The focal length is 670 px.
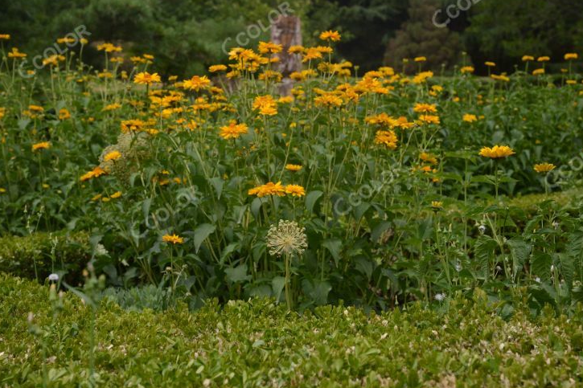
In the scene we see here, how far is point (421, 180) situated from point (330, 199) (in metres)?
0.81

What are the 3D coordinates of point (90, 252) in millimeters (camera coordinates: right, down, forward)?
(-1231, 360, 4072)

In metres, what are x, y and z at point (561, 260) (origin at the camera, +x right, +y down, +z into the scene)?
(1.01, 0.25, 2.48)

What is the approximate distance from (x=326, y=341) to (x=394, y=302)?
61.4 inches

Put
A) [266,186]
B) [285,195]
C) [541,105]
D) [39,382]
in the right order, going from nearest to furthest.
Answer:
[39,382]
[266,186]
[285,195]
[541,105]

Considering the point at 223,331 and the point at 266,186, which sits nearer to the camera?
the point at 223,331

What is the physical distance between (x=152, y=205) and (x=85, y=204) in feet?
4.20

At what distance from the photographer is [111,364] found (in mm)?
2163

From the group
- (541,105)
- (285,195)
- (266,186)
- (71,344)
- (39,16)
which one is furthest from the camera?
(39,16)

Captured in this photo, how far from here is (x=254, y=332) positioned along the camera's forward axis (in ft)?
7.74

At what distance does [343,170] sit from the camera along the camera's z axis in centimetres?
345

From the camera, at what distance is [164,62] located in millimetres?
10940

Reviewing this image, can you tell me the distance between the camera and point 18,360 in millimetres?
2186

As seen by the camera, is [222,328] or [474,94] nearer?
[222,328]

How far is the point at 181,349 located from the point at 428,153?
6.66ft

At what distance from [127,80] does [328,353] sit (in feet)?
17.2

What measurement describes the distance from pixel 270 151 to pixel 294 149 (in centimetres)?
20

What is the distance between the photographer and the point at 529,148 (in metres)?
6.11

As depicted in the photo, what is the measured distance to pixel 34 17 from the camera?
9903mm

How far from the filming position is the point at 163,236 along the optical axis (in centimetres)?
329

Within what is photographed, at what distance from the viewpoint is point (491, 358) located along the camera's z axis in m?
1.93

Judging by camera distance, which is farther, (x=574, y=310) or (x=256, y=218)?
(x=256, y=218)

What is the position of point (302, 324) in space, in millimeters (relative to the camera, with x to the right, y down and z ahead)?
(40, 463, 2361)
